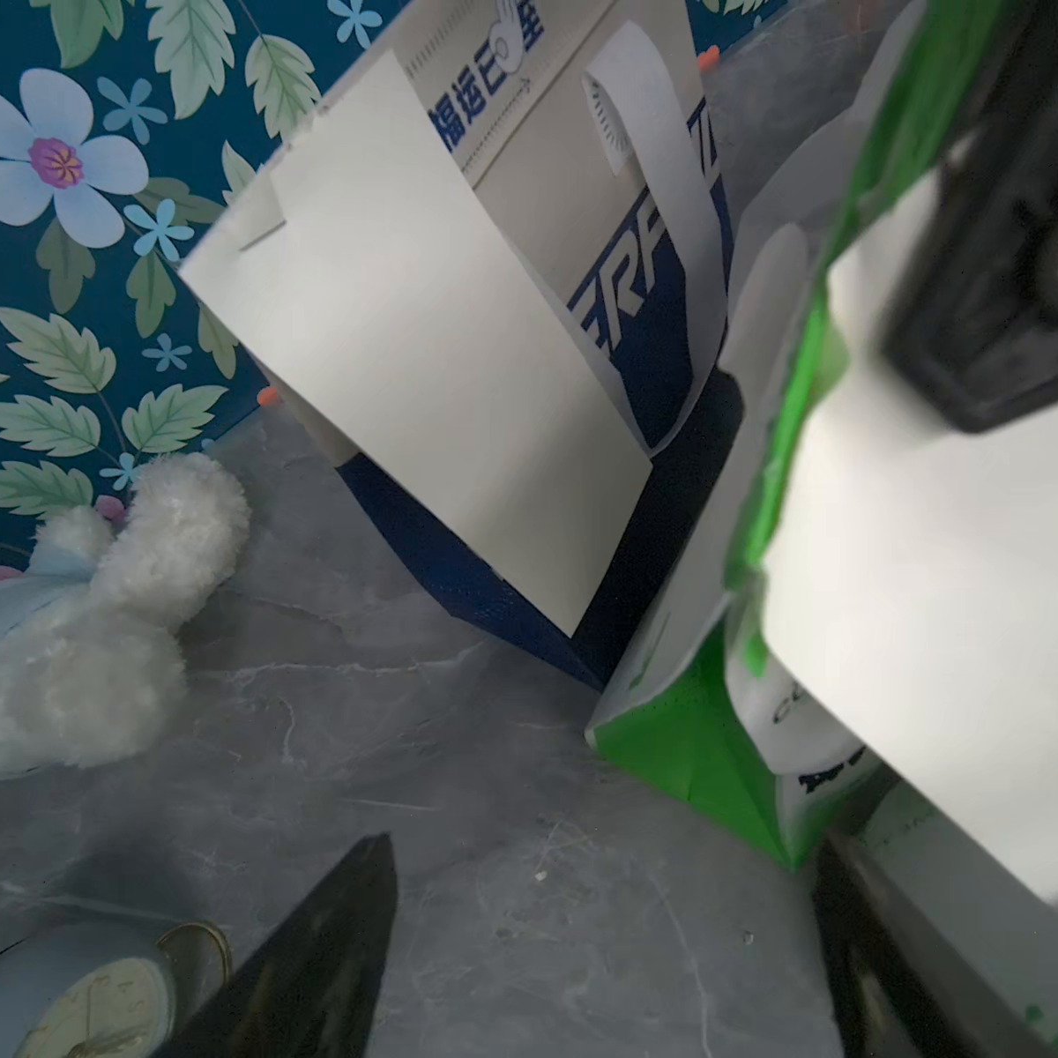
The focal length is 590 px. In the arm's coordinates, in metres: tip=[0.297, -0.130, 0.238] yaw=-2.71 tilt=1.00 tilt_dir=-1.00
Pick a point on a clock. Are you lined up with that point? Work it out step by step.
Clock: pixel (76, 994)
Spot straight below the gripper: (716, 884)
Gap right in the image ≈ -0.279 m
Gap up in the image ≈ -0.039 m
Image right, in the arm's axes = (cos(yaw), sin(yaw)) = (cos(-2.71), sin(-2.71)) = (-0.908, -0.418)
Image up, in the arm's axes = (-sin(yaw), cos(yaw)) = (0.418, -0.908)
Move = gap right * image right + gap up * image up = -0.279 * (-0.908, -0.418) + (-0.039) * (0.418, -0.908) = (0.237, 0.152) m
Goal = tip + move = (0.297, -0.130) + (0.237, 0.152) = (0.534, 0.022) m
Distance to move = sqrt(0.237^2 + 0.152^2) = 0.282 m
Lined up (within 0.02 m)? 0.282 >= 0.02, so no
